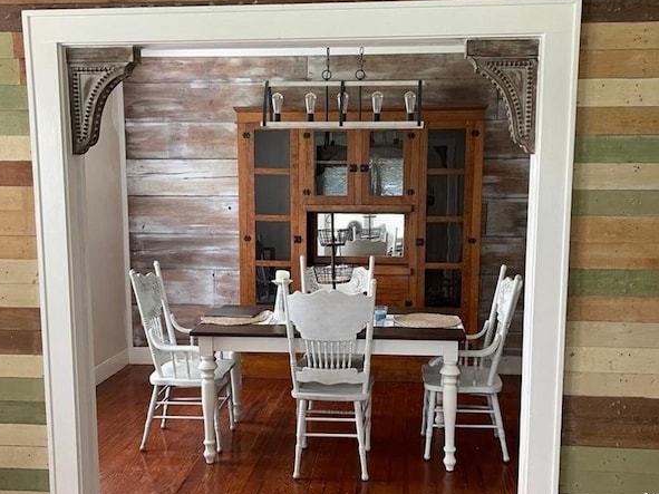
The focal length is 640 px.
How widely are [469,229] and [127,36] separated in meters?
2.98

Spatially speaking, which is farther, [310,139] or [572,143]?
[310,139]

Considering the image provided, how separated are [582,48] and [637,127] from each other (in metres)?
0.28

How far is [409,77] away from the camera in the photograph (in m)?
4.58

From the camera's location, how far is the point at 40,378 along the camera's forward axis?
2.16 meters

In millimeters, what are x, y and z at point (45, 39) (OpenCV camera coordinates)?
(-886, -646, 1996)

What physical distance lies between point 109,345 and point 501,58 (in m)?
3.81

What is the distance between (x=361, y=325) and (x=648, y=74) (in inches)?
64.3

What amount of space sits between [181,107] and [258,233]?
1.14 metres

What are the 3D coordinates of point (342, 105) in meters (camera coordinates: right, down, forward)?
(0.07, -0.75, 3.39)

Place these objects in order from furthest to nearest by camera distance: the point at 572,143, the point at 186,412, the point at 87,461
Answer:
the point at 186,412, the point at 87,461, the point at 572,143

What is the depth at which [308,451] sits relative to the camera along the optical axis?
345cm

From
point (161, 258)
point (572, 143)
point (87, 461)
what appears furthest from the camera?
point (161, 258)

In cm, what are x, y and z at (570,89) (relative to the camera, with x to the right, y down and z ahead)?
(70, -46, 184)

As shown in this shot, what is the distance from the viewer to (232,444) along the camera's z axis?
3.56m

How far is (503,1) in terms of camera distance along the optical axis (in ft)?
6.02

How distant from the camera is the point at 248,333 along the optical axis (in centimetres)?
317

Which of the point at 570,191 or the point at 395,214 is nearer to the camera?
the point at 570,191

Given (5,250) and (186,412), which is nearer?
(5,250)

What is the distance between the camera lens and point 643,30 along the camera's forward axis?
182 centimetres

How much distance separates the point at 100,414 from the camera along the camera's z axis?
4.02 m

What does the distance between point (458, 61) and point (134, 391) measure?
3236 millimetres

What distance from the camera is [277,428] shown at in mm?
3767
